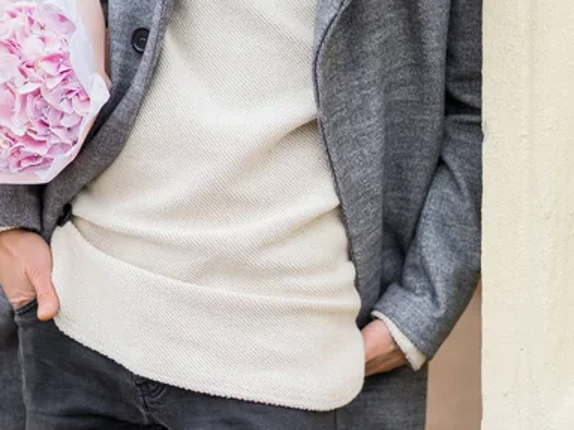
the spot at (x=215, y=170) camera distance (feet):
6
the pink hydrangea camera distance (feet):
6
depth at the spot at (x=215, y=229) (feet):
6
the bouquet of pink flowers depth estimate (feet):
6
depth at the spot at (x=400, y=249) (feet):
6
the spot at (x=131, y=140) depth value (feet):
6
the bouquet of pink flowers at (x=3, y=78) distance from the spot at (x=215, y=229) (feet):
1
